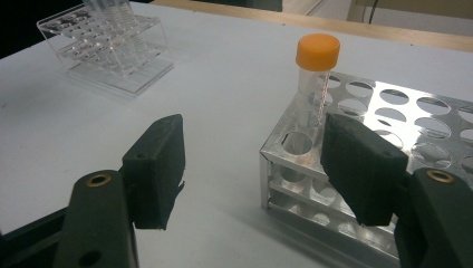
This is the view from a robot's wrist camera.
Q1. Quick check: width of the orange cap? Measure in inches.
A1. 0.7

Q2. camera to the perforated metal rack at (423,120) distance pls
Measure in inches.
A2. 6.1

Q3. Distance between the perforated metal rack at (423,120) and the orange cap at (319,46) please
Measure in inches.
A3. 3.7

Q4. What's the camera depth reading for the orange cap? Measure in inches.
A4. 4.7

